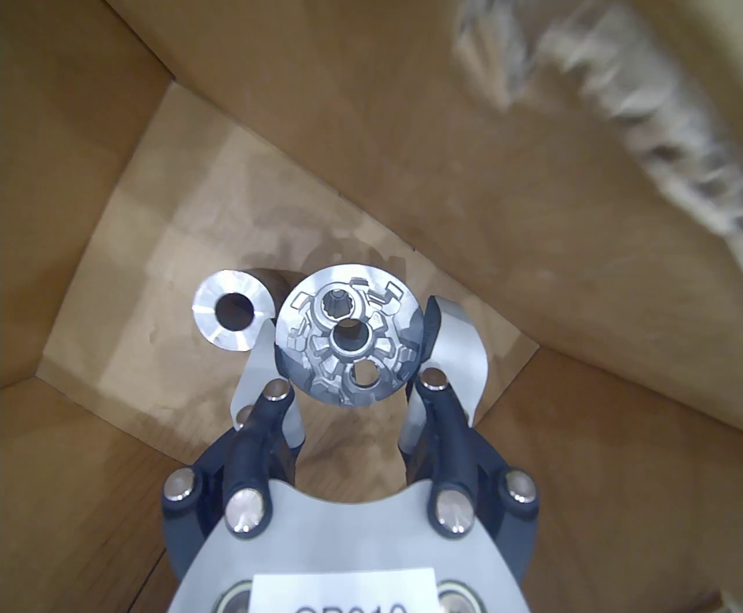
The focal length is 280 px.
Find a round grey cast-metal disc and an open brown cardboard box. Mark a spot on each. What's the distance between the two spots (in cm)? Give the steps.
Round grey cast-metal disc: pixel (343, 370), depth ≈ 10.5 cm
Open brown cardboard box: pixel (406, 174), depth ≈ 8.7 cm
Difference across the image ≈ 6.9 cm
Depth difference = 10.5 − 8.7 = 1.8 cm
Straight-line distance = √(difference across the image² + depth difference²) = √(6.9² + 1.8²) = 7.1 cm
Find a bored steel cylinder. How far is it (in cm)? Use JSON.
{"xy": [231, 310], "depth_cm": 13.6}
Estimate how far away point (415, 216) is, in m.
0.12
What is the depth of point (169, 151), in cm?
16.0
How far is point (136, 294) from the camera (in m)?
0.18
